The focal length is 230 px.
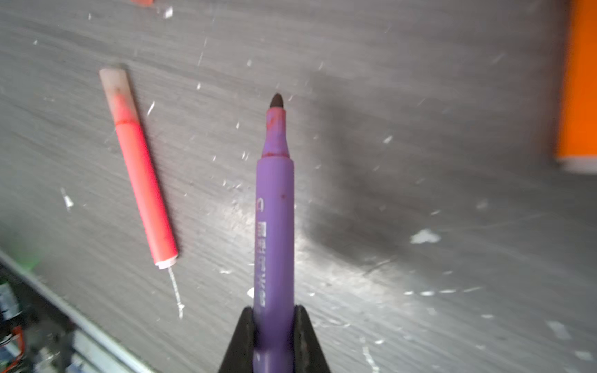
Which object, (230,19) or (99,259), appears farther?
(99,259)

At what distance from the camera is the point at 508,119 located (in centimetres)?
10.9

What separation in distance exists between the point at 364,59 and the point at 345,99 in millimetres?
19

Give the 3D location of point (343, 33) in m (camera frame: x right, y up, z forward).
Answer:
(0.021, 0.071, 0.118)

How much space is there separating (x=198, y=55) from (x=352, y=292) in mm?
162

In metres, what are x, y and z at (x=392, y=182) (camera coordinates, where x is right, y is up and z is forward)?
(0.046, 0.002, 0.124)

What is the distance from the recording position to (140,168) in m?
0.149

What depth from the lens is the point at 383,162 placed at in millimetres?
123

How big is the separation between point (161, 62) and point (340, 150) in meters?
0.128

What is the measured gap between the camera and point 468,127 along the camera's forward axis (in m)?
0.112

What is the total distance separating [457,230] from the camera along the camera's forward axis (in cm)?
12.0

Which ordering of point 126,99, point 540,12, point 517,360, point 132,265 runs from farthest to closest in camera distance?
1. point 132,265
2. point 126,99
3. point 517,360
4. point 540,12

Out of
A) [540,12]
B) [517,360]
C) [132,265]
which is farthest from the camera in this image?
[132,265]

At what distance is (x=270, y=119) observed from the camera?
0.086m

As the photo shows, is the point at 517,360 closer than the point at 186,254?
Yes

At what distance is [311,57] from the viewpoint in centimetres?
12.3

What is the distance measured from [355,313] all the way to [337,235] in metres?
0.044

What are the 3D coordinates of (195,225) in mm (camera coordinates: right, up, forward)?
(-74, -26, 157)

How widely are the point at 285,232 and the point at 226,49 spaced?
0.367 ft

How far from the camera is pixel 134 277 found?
0.181m

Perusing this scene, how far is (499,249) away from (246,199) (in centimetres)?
13.0

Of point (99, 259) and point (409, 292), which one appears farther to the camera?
point (99, 259)

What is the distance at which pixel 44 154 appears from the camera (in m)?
0.186
